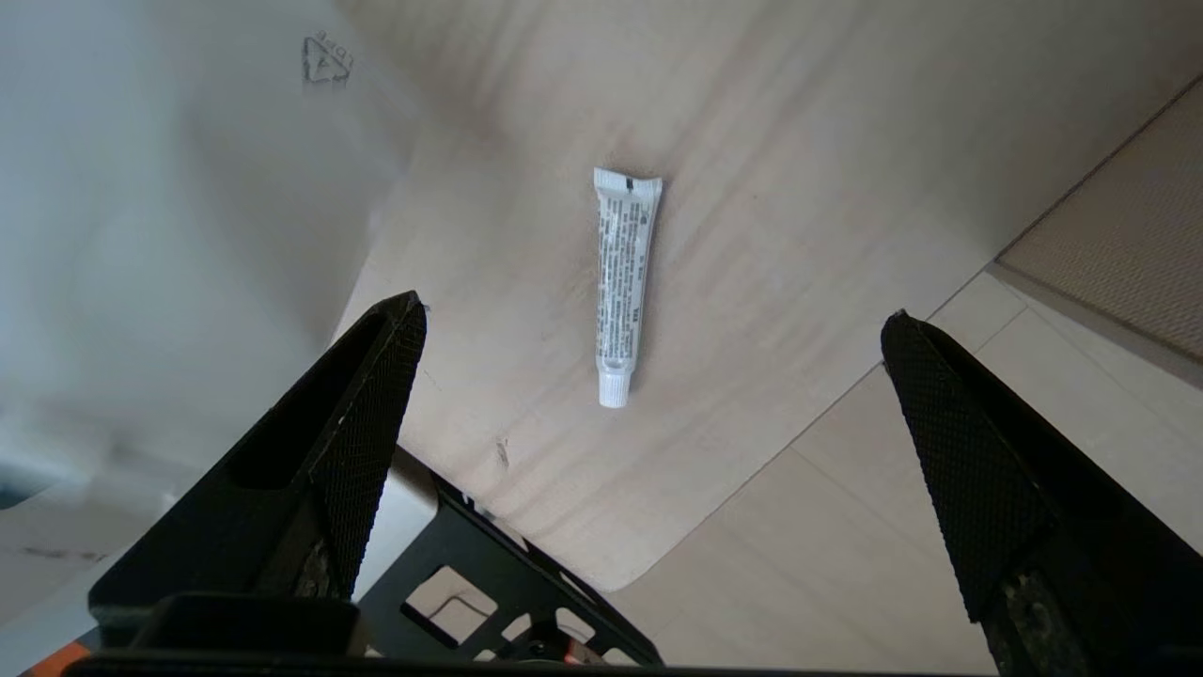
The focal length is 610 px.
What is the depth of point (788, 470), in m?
1.050
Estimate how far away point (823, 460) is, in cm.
104.6
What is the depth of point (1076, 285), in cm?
13.9
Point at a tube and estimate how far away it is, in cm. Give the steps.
Pixel: (621, 281)
Edges: (628, 175), (628, 396)
Span in pixels = 396 − 175 = 221 px
Actual span ≈ 6.9 cm
Depth = focal length × actual span / span in pixels = 610 × 6.9 / 221 = 19.0 cm
